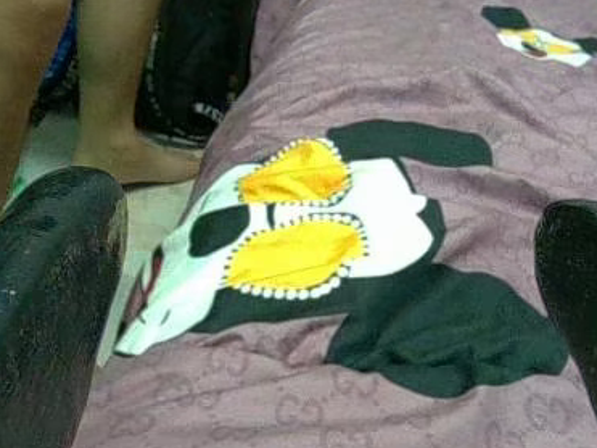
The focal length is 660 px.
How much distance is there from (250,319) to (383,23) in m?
0.399

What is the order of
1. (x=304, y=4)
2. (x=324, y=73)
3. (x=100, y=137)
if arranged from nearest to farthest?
(x=324, y=73) < (x=304, y=4) < (x=100, y=137)

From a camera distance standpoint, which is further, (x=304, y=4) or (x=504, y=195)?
(x=304, y=4)

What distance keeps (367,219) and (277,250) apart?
47 mm

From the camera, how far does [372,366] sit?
247mm

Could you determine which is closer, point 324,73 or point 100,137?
point 324,73

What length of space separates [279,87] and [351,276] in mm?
243

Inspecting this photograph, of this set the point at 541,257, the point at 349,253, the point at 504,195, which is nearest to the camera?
the point at 541,257

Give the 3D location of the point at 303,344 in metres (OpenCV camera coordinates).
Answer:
(0.002, 0.046, 0.256)

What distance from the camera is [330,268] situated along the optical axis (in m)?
0.289

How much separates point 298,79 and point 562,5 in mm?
399

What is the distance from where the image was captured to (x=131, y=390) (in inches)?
9.80

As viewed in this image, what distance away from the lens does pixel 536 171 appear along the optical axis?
1.253 feet

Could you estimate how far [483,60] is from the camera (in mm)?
532

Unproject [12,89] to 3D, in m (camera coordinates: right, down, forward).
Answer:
(-0.234, -0.110, 0.524)

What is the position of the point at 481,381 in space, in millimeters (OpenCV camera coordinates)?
(65, 56, 239)

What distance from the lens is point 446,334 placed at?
26.4 cm

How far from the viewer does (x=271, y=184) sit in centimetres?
36.7

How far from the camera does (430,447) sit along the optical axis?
0.210m

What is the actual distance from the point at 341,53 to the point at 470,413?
360 millimetres

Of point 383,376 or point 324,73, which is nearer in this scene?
point 383,376

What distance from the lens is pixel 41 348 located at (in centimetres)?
7.0

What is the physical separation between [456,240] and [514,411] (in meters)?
0.102
